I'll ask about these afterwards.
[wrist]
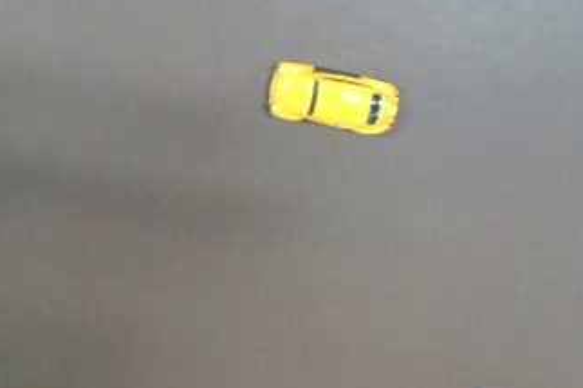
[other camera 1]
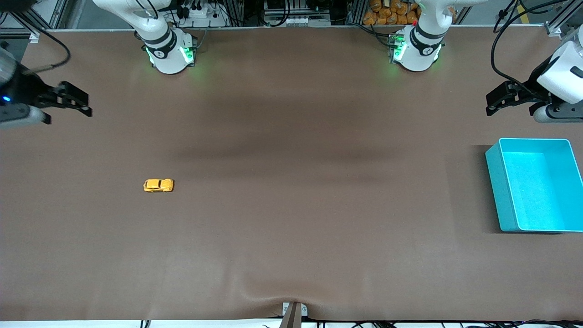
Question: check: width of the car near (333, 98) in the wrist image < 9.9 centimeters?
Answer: Yes.

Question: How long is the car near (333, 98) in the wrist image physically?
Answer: 10.6 centimeters.

